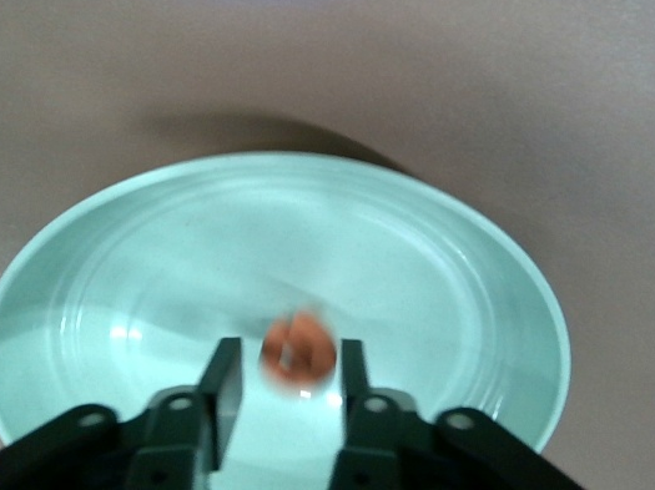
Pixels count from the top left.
Input: Is the green plate at (x=110, y=266) closest to the right or left edge of the photo?
A: right B: left
Output: B
Input: Between the green plate at (x=110, y=266) and the image centre, which has the smaller pixel x-coordinate, the centre or the object?
A: the centre B: the object
Output: B
